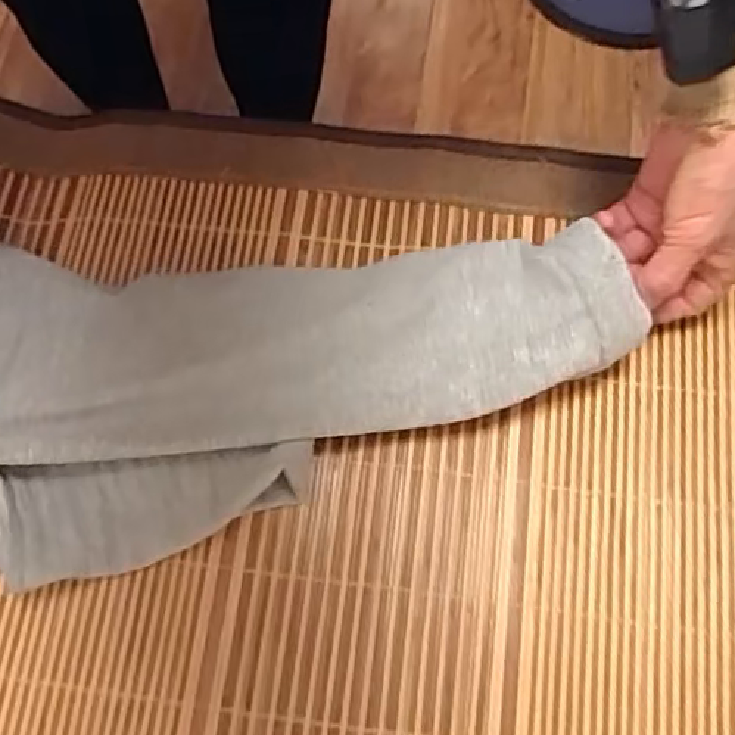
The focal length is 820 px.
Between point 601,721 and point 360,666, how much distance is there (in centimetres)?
13.2

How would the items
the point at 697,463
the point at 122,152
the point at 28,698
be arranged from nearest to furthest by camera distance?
the point at 28,698 < the point at 697,463 < the point at 122,152

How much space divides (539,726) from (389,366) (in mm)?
210

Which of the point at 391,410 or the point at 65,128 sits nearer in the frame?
the point at 391,410

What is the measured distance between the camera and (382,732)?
1.443 ft

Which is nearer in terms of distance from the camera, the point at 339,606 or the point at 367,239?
the point at 339,606

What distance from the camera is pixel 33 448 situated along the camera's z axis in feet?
1.456

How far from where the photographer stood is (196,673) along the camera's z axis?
0.446 m

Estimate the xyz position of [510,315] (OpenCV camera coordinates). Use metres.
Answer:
(0.082, -0.030, 0.475)

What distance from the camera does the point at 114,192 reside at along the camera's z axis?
1.788ft

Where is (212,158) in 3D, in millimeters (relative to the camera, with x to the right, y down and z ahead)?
(-104, -141, 546)

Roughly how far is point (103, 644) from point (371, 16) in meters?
1.000

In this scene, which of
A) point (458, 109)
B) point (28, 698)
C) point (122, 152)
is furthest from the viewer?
point (458, 109)

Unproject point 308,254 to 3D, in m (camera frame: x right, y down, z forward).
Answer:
(-0.038, -0.073, 0.528)

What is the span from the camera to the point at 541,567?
47.1 centimetres

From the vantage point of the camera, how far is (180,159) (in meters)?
0.548

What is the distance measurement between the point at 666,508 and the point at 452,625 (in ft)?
0.465

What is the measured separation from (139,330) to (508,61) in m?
0.833

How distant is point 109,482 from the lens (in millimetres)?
467

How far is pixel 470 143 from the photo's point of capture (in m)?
0.564

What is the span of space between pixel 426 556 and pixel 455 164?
25.9 cm

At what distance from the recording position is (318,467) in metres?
0.486

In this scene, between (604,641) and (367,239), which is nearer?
(604,641)
